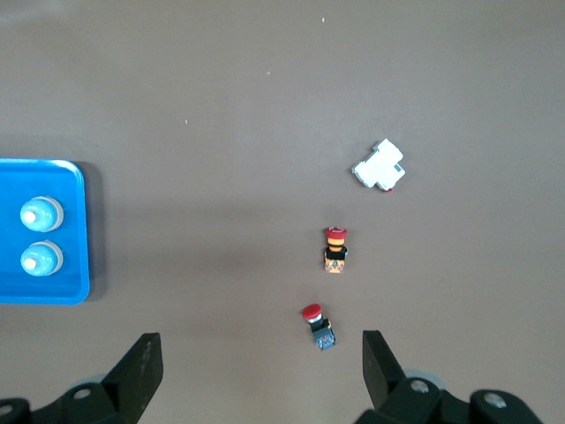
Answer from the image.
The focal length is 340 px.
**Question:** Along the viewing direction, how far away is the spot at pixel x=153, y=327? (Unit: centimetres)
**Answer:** About 65.7 centimetres.

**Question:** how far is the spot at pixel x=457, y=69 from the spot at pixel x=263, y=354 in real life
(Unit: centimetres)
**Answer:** Just about 62.9 centimetres.

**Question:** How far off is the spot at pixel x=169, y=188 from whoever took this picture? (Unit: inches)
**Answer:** It's 24.4 inches away.

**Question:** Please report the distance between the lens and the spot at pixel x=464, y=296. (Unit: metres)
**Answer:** Looks like 0.641 metres.

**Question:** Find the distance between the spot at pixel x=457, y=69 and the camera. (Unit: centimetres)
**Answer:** Around 58.5 centimetres.

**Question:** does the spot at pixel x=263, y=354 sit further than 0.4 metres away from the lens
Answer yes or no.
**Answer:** yes

